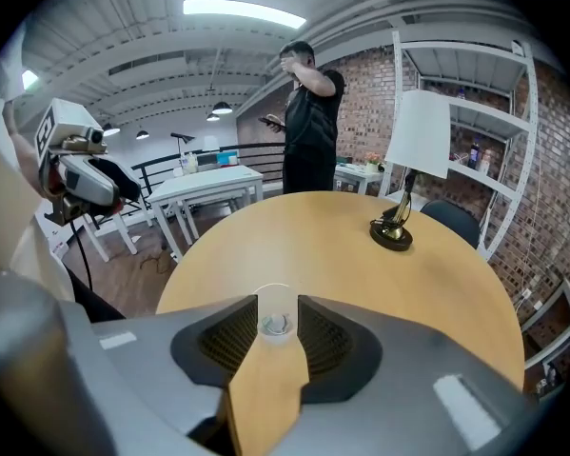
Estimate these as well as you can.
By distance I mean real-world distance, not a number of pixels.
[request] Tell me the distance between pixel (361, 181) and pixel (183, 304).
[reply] 143.5 centimeters.
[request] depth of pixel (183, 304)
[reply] 21.9 centimeters.
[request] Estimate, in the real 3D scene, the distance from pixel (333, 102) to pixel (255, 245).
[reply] 84.6 centimeters.
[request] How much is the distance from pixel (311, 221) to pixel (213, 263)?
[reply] 31.9 centimeters.
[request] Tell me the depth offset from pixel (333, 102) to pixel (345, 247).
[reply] -26.3 centimeters.
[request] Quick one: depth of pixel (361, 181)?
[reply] 119.5 centimeters.
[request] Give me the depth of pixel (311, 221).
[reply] 47.1 centimeters.
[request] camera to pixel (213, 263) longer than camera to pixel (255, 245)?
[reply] No.
